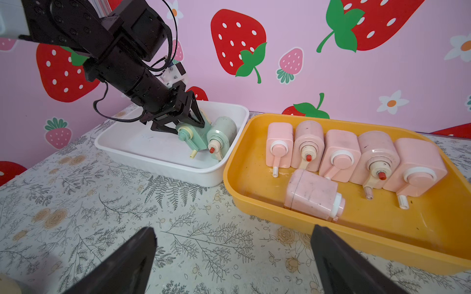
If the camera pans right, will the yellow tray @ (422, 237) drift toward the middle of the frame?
yes

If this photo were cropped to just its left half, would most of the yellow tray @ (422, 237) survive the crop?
no

